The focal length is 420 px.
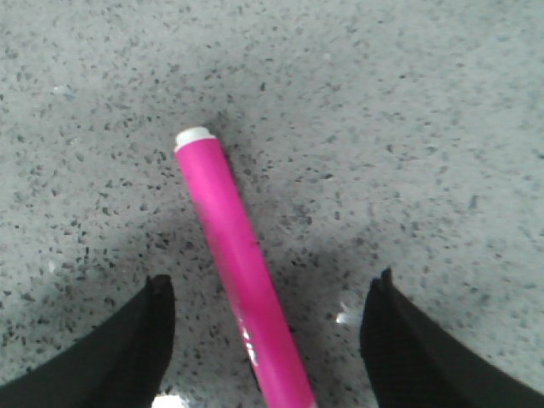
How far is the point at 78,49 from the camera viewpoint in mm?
154

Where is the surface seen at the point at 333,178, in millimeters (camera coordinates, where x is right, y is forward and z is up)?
(23, 157, 9)

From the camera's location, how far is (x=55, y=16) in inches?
6.10

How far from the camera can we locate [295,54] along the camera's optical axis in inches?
6.35

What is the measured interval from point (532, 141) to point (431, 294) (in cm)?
7.3

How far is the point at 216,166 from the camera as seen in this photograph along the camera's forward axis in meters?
0.141

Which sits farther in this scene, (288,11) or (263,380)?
(288,11)

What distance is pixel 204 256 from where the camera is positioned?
0.495ft

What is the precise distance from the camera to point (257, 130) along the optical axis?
157 millimetres

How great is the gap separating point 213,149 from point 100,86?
1.99 inches

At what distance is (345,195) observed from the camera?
0.157m

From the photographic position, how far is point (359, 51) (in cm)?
16.4

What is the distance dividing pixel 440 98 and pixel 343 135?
0.137 feet

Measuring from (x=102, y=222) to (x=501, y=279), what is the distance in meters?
0.146

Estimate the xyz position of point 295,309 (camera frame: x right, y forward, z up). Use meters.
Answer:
(0.009, 0.152, -0.037)

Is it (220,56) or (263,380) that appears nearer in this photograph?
(263,380)

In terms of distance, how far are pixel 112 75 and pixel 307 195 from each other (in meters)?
0.084

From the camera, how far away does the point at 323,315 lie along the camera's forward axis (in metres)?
0.152

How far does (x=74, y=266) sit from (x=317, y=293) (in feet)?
0.278

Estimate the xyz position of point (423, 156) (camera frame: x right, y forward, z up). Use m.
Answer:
(0.058, 0.161, 0.018)
